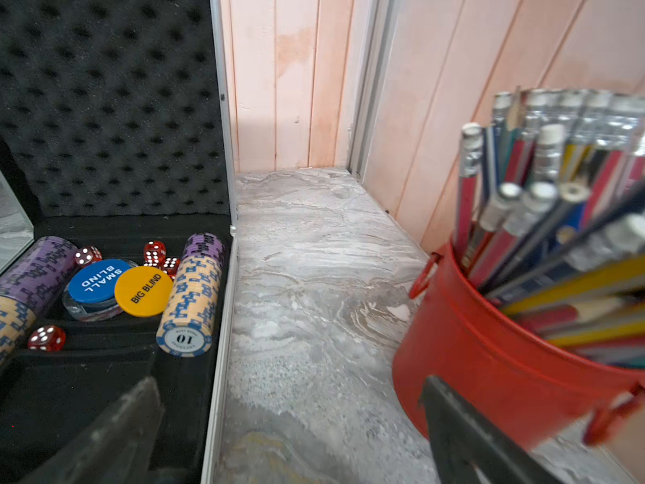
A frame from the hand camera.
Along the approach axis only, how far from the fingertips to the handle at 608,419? Around 0.018m.
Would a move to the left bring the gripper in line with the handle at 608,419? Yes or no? No.
